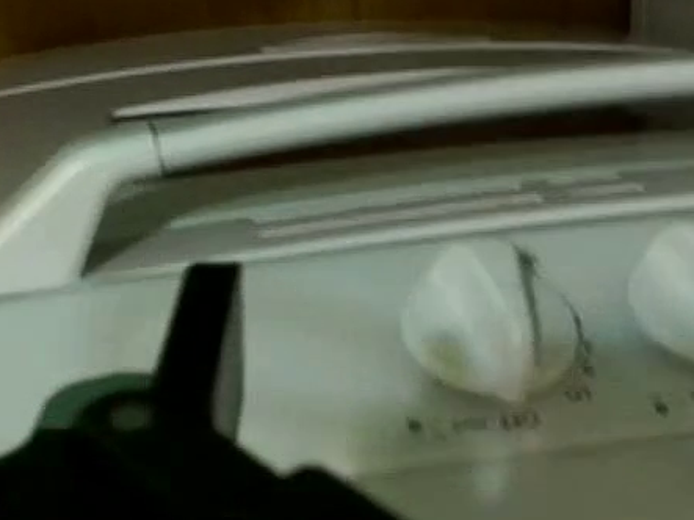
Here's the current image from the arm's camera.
The oven handle near [650, 79] is how far from the camera? roughly 41.9 centimeters
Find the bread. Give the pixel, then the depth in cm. I don't see the bread anywhere in the frame.
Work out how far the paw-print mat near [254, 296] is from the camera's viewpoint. I don't see the paw-print mat anywhere in the frame.
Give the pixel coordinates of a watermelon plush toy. I can't answer that: there isn't a watermelon plush toy in the photo.
